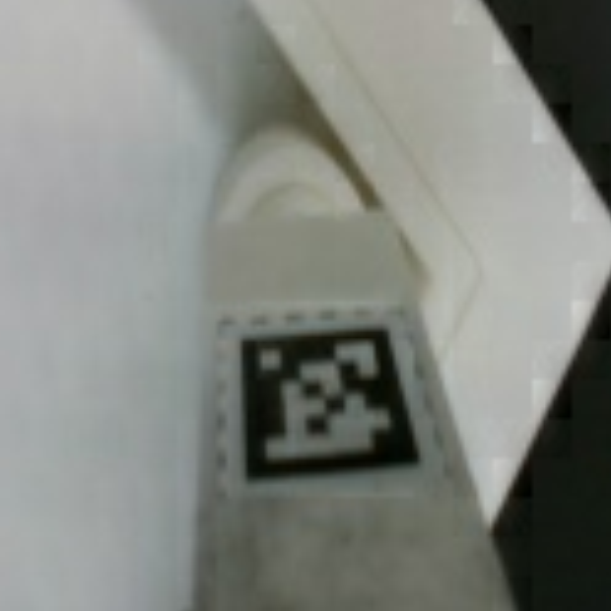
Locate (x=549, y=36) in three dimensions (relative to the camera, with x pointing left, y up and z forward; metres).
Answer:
(-0.054, 0.034, 0.173)

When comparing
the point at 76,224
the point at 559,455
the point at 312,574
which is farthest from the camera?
the point at 559,455

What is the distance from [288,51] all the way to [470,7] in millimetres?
34

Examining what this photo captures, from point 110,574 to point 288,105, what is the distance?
71mm

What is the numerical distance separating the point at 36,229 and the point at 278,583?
108 millimetres

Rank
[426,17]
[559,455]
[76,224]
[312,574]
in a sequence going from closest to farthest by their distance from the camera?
[312,574] → [426,17] → [76,224] → [559,455]

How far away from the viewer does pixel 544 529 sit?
0.186 m

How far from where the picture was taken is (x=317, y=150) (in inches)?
5.97

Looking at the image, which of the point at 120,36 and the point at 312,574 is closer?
the point at 312,574

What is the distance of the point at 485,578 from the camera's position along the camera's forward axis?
0.073m

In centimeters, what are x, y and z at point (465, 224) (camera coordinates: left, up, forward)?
(-3.0, 0.9, 14.6)

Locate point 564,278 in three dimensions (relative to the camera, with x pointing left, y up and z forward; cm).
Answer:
(-4.9, 0.3, 14.9)

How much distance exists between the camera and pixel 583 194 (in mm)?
148

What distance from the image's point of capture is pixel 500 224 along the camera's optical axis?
14.7cm

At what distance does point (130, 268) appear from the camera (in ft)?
0.546

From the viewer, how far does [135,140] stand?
0.537 ft

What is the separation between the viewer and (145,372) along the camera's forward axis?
170mm

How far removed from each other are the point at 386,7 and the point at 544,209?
0.123ft

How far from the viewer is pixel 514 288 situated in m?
0.148

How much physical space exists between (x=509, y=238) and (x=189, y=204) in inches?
2.62

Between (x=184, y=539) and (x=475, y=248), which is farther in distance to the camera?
(x=184, y=539)

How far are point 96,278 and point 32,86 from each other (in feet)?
0.084
